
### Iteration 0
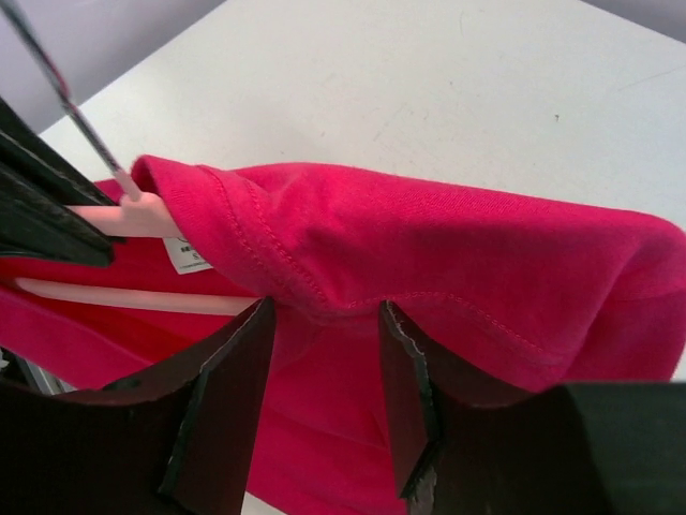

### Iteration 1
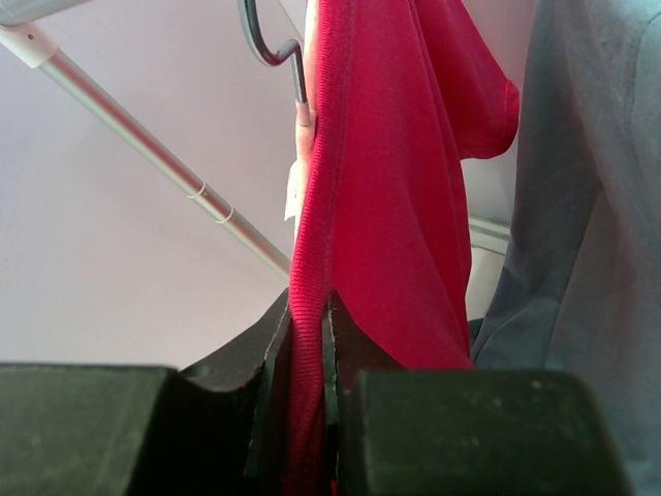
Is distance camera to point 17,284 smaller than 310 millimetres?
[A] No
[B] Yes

[A]

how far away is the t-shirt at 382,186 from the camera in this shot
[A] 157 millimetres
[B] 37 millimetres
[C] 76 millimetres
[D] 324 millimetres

[A]

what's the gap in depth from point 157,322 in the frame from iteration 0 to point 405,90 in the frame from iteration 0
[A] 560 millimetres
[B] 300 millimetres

[B]

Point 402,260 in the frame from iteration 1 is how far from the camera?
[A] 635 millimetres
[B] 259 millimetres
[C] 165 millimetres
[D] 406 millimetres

[C]

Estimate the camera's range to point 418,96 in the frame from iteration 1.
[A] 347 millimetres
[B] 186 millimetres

[B]

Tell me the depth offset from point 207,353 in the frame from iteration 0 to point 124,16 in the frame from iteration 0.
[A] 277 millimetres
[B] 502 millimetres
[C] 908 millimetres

[B]

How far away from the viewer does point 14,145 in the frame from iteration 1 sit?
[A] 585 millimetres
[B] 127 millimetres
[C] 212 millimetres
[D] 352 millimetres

[D]

